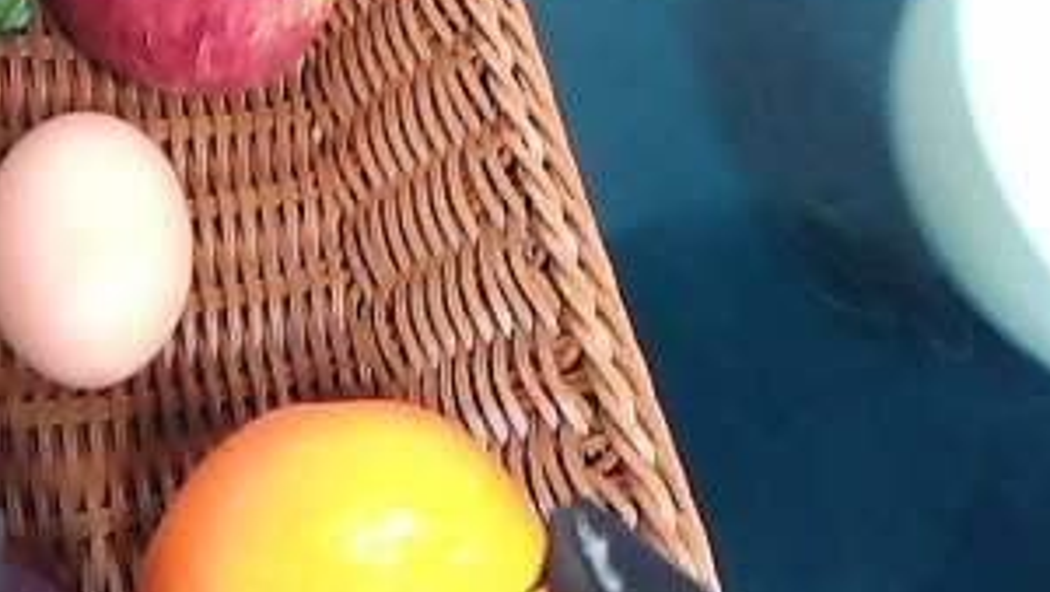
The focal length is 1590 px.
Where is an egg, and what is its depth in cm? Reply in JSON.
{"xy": [85, 222], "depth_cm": 31.4}
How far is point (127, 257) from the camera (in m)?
0.313
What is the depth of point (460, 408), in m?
0.338
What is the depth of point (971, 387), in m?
0.407
